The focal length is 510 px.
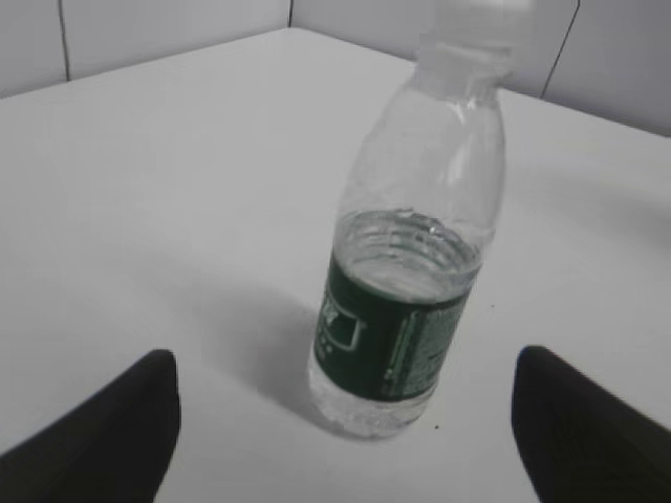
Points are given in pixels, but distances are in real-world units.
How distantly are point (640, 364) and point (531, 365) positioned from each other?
0.206 meters

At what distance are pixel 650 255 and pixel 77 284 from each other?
1.206 feet

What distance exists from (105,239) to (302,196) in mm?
133

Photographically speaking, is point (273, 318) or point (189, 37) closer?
point (273, 318)

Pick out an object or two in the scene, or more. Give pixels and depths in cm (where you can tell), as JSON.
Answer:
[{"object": "bottle", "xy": [413, 283], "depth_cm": 17.0}, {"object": "cap", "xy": [483, 21]}]

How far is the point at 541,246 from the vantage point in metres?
0.354

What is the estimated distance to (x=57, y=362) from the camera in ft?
0.690

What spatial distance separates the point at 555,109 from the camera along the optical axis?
61.3 centimetres

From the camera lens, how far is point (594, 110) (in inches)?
25.83

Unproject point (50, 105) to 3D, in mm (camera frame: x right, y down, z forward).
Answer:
(-216, -98, 394)

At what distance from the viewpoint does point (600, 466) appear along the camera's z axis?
8.5cm

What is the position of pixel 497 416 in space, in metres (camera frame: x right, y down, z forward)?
(0.071, 0.080, 0.229)

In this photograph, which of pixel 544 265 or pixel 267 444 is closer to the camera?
pixel 267 444

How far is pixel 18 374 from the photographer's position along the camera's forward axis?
0.664ft

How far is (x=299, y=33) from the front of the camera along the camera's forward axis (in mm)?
723

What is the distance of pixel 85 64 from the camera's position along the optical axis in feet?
1.608

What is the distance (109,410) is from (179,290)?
16.9 centimetres

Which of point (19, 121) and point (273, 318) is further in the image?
point (19, 121)
